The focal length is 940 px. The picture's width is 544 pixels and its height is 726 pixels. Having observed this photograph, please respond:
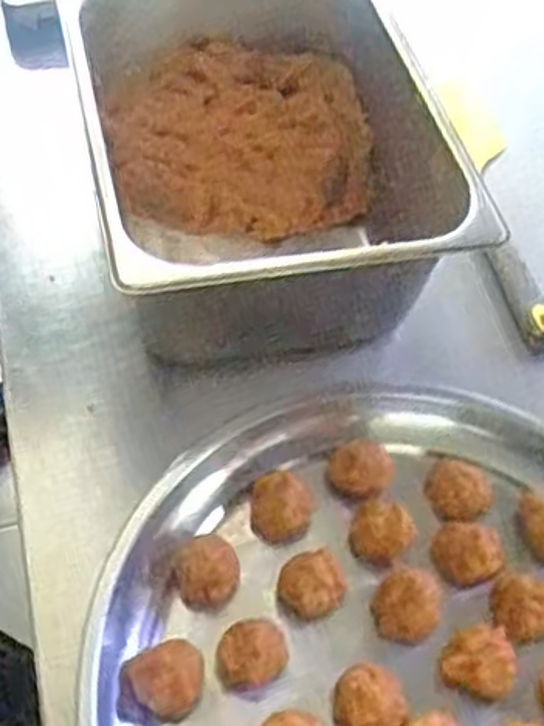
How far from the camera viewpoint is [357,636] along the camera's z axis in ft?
2.023

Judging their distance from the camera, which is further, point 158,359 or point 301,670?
point 158,359

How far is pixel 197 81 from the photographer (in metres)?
0.790

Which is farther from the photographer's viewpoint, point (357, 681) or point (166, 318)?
point (166, 318)

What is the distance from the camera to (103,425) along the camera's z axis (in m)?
0.688

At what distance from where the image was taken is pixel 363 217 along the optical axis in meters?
0.817

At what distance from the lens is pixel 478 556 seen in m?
0.638

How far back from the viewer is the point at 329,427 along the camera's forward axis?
665 millimetres

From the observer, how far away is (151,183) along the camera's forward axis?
785 mm

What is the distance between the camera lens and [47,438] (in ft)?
2.249

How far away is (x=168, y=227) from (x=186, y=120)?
0.093m

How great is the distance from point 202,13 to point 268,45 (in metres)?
0.065

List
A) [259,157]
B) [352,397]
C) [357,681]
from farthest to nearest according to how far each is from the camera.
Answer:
[259,157], [352,397], [357,681]

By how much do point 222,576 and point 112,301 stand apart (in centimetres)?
23.7

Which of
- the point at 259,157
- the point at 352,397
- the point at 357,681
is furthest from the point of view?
the point at 259,157

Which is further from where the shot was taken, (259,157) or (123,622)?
(259,157)

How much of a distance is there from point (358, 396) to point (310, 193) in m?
0.199

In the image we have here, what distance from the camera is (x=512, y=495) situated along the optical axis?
0.664m

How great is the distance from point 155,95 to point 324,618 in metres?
0.454

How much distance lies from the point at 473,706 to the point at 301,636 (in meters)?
0.111

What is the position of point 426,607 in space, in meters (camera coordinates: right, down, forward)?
(0.096, 0.150, 0.608)

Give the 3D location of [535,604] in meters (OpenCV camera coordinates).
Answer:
(0.165, 0.150, 0.616)

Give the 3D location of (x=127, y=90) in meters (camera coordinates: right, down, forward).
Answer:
(-0.127, -0.240, 0.810)
